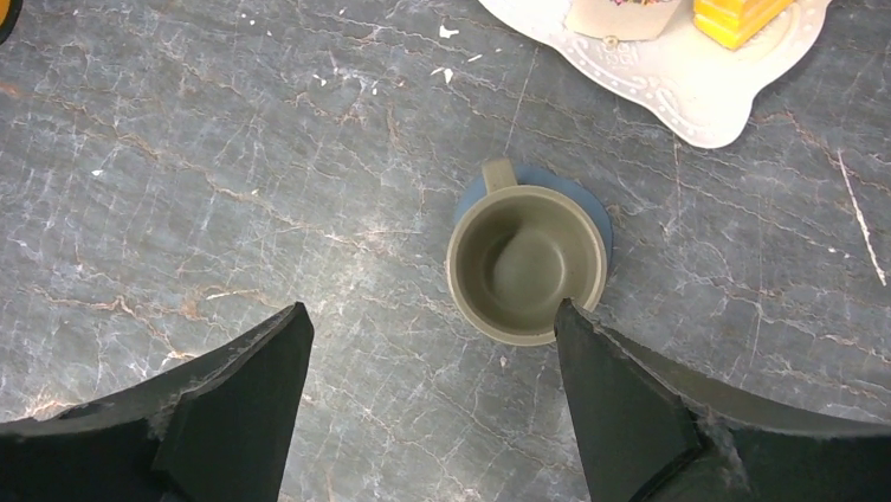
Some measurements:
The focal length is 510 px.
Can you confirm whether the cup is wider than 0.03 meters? Yes
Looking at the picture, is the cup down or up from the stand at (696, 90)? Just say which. Down
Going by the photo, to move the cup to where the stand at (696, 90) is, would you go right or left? Right
